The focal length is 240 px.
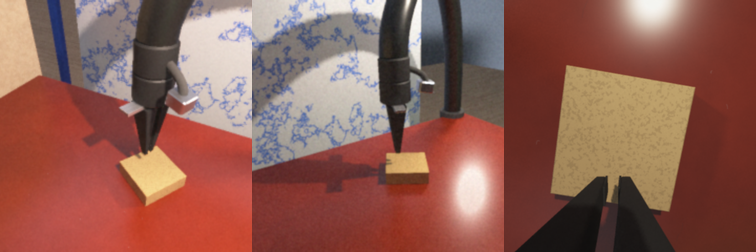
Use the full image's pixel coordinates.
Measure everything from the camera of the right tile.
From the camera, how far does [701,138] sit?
0.212 m

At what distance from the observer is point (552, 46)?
0.199 m

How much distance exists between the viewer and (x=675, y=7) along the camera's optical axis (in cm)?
19.5

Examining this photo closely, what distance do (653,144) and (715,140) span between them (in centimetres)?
6.7

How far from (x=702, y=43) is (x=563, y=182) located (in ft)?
0.526

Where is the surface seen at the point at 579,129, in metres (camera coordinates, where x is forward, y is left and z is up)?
(0.178, 0.038, -0.003)

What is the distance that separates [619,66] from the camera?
202mm

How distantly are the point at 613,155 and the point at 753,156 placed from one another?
0.129 m

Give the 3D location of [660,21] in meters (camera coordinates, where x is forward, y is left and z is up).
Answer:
(0.197, -0.025, 0.087)

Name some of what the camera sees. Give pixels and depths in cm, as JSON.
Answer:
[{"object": "box", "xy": [620, 134], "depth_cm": 17.9}]

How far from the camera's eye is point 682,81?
0.670 feet

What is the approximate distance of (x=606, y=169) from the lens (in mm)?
183

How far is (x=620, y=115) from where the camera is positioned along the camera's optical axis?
177 mm

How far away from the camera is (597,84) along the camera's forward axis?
0.173 m
